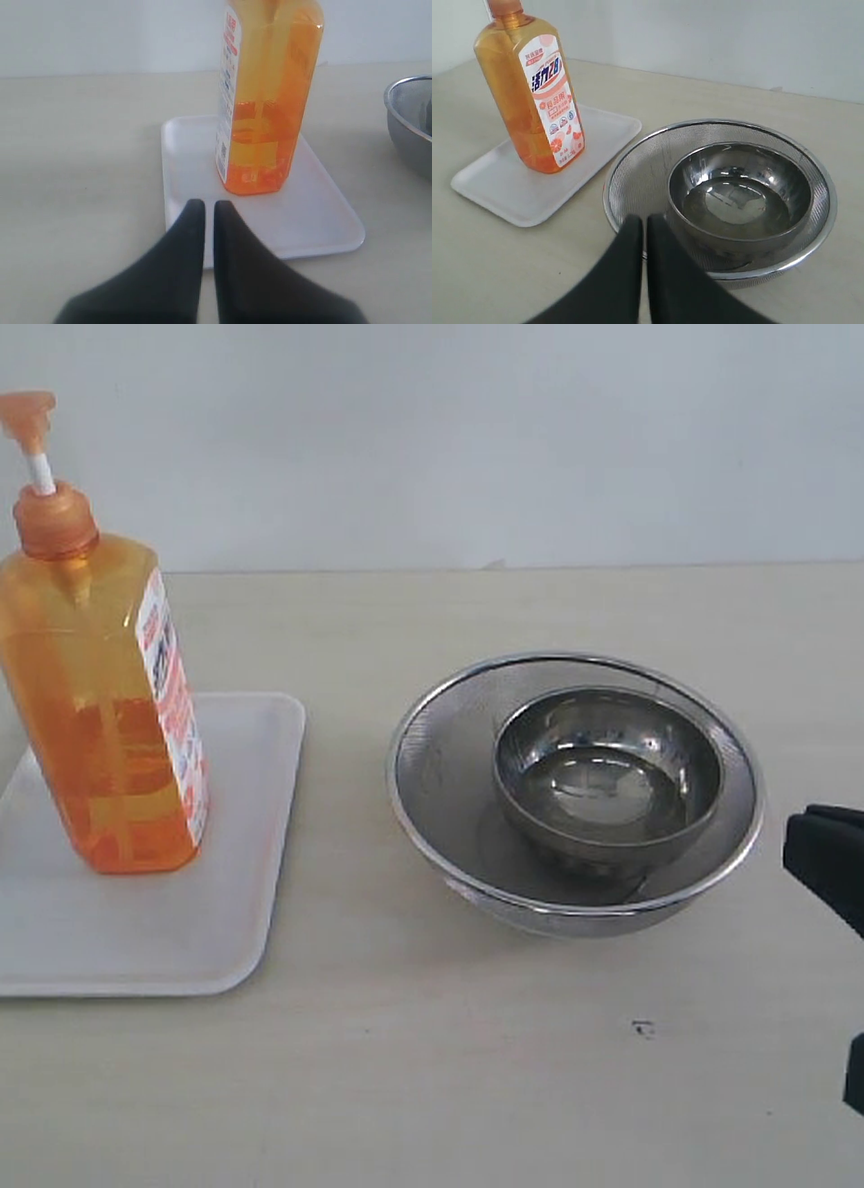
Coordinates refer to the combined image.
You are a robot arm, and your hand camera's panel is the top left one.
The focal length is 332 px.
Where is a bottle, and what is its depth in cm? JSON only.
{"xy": [266, 101], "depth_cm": 30.9}
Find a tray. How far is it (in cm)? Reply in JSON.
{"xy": [317, 216], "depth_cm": 35.7}
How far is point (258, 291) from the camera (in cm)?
6.1
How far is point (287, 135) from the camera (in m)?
0.334
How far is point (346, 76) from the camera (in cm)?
67.2
